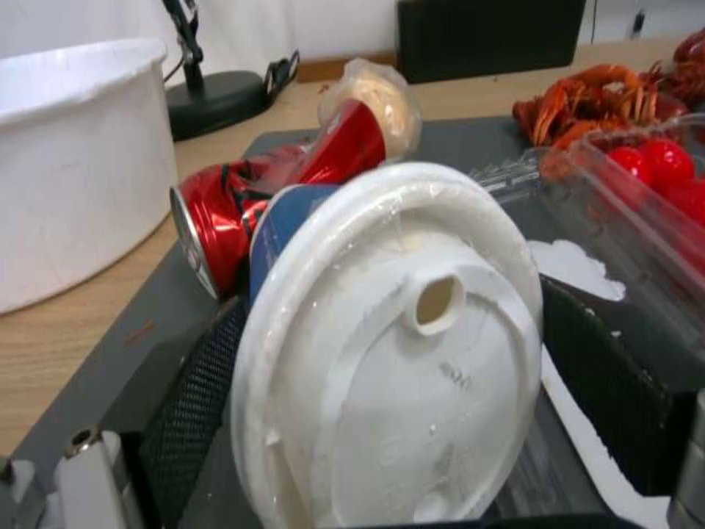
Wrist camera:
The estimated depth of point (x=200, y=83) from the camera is 48.5 centimeters.
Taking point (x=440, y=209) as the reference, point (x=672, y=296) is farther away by 6.8 centimeters.
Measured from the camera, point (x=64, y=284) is 23.5 centimeters away.
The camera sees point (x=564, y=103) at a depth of 28.8 centimeters.
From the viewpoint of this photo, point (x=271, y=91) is 48.8 centimeters away.
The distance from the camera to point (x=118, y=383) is 17.9 centimeters.
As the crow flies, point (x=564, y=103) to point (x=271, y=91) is 35.5 centimeters.
